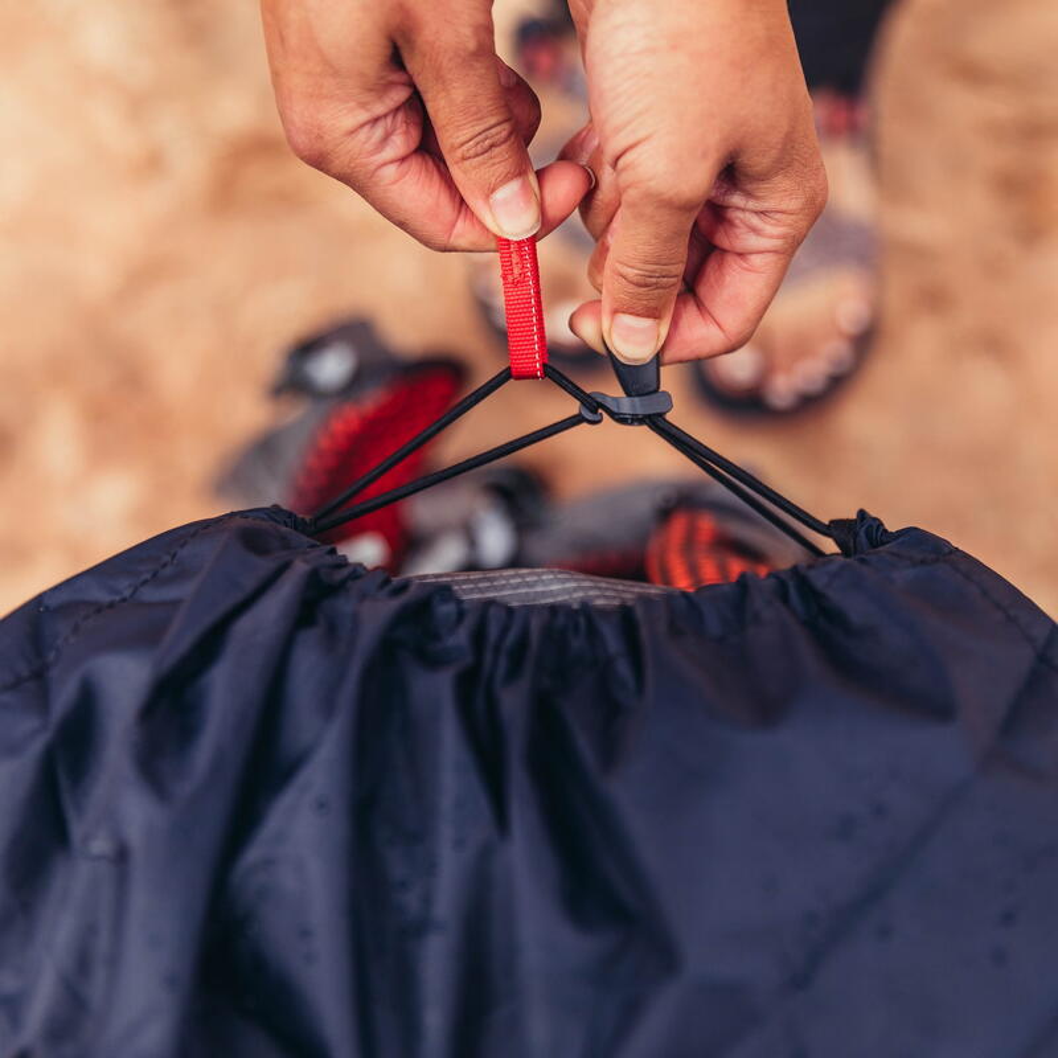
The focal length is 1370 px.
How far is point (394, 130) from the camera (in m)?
0.383
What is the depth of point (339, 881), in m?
0.303
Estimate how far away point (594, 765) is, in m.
0.312
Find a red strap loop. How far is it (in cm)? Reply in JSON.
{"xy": [523, 308], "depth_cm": 37.6}
